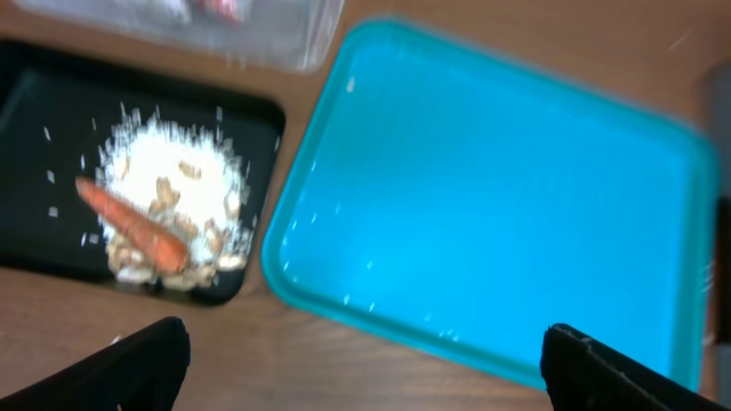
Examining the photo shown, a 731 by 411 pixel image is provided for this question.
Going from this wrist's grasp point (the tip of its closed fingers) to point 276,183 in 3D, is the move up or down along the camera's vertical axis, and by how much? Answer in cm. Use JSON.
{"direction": "up", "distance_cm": 5.6}

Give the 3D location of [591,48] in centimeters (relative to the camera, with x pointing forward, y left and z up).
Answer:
(42.6, -26.0, 18.4)

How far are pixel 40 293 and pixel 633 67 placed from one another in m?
0.638

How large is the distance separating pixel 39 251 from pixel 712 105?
697mm

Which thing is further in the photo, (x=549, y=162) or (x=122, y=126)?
(x=549, y=162)

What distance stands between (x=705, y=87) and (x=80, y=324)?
0.689 metres

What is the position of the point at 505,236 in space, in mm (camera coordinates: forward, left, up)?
(359, -134, -29)

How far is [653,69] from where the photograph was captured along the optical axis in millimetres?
430

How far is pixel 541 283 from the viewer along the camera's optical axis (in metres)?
0.352

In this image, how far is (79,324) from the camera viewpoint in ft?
0.993

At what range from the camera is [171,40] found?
1.213 feet

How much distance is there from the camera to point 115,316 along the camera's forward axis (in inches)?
12.09

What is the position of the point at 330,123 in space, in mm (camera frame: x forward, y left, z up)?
(364, 35, 81)

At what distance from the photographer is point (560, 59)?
1.369ft

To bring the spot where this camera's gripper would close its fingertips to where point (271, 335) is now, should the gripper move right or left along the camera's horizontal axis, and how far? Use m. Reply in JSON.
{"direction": "left", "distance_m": 0.081}

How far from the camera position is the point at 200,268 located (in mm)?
319

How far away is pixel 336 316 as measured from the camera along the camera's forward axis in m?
0.313

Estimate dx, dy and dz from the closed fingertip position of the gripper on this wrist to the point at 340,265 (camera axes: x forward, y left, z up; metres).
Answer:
(0.239, 0.022, -0.019)

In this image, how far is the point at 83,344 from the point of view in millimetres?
300

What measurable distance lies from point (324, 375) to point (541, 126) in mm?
329

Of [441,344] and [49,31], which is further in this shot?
[49,31]

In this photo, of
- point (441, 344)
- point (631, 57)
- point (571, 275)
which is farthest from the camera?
point (631, 57)

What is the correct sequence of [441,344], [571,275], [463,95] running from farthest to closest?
1. [463,95]
2. [571,275]
3. [441,344]

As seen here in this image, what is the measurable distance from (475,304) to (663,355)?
0.621 feet

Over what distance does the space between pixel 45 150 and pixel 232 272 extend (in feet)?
0.668

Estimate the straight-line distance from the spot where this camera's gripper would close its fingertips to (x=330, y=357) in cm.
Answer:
24.6
